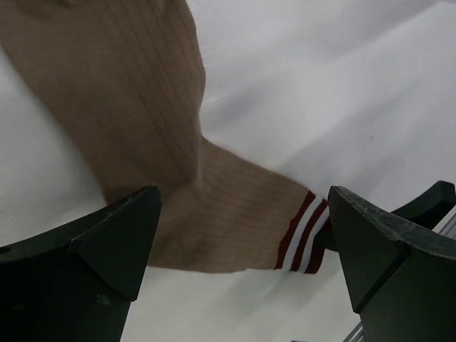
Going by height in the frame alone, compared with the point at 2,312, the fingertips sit higher.
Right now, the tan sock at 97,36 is 10 cm from the gripper tips.
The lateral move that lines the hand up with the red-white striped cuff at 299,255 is 5 cm to the right.
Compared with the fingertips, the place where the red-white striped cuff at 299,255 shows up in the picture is lower.
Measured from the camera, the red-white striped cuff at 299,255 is 27 cm away.
